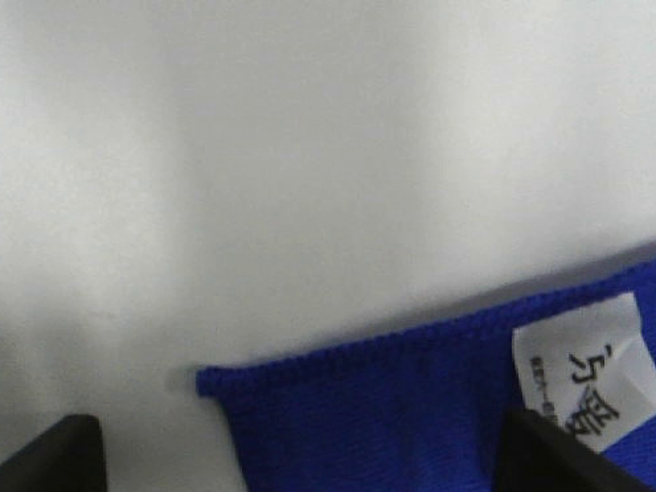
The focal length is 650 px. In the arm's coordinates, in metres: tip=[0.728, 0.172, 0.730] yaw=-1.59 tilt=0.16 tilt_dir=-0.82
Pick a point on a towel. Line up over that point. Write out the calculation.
Towel: pixel (408, 478)
Spot straight below the gripper: (297, 460)
Offset right in the picture ≈ 0.020 m
Offset up in the picture ≈ -0.003 m
Picture right, in the arm's axes = (cos(yaw), sin(yaw)) = (cos(-1.59), sin(-1.59)) = (-0.019, -1.000)
Picture up, in the arm's axes = (-sin(yaw), cos(yaw)) = (1.000, -0.019)
Move = offset right * picture right + offset up * picture up = 0.020 * (-0.019, -1.000) + (-0.003) * (1.000, -0.019) = (-0.003, -0.020) m
Goal = tip + move = (0.728, 0.172) + (-0.003, -0.020) = (0.725, 0.152) m
Length of the move = sqrt((-0.003)^2 + (-0.020)^2) = 0.02022 m
Lined up before moving (within 0.02 m)? 0.02022 >= 0.02, so no
